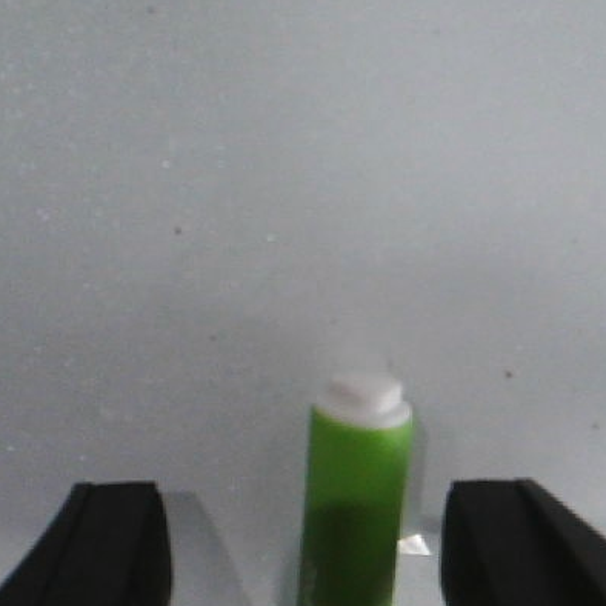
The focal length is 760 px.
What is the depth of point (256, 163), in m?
0.118
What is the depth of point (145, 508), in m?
0.104
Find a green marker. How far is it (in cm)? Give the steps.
Location: (362, 416)
Edges: (302, 546), (396, 553)
Apparent size = sqrt((396 - 302)**2 + (553 - 546)**2) = 94 px
Physical size ~ 1.5 cm
Depth = focal length * physical size / apparent size = 760 * 1.5 / 94 = 12.1 cm
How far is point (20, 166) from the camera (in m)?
0.118
